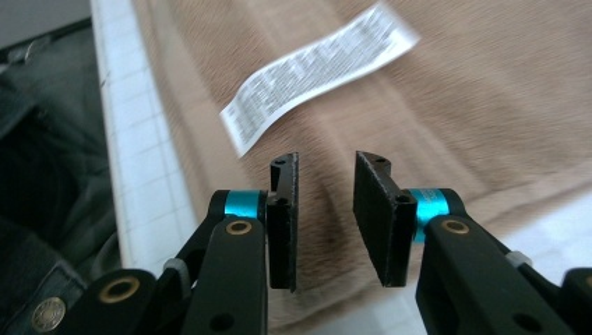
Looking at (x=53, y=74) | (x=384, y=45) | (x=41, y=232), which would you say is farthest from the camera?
(x=53, y=74)

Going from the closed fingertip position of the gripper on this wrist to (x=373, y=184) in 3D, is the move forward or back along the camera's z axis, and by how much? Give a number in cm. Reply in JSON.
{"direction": "back", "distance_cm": 2.7}

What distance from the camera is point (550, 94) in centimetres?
13.4

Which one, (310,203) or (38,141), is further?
(38,141)

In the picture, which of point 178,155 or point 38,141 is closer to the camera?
point 178,155

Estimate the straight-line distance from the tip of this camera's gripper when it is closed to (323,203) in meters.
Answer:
0.01

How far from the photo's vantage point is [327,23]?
174 mm

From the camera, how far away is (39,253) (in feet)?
0.64

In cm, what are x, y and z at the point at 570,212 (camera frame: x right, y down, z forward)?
(10.2, 1.7, 11.2)

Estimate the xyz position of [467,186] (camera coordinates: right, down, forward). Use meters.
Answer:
(0.069, 0.008, 0.121)

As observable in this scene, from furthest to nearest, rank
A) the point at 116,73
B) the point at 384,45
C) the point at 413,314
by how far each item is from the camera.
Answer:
the point at 116,73 → the point at 384,45 → the point at 413,314

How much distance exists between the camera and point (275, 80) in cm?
15.8

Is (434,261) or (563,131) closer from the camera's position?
(434,261)

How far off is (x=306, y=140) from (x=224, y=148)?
0.130ft

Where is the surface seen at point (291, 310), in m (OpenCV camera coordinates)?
(-0.002, 0.052, 0.111)

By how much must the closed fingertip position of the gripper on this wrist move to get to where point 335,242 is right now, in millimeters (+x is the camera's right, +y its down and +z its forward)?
(7, 23, 5)

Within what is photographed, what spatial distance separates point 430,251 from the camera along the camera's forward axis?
0.07m

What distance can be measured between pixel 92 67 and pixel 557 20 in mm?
358

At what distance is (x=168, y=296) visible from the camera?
0.06m

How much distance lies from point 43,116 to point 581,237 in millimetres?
358

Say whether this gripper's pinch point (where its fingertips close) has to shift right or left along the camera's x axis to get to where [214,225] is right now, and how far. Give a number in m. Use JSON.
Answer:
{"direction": "left", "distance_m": 0.029}

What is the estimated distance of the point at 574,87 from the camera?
0.13 meters

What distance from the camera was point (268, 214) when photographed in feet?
0.25

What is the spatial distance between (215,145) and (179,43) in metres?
0.08

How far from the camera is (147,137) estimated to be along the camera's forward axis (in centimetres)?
15.7

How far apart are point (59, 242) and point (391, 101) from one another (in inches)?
9.56
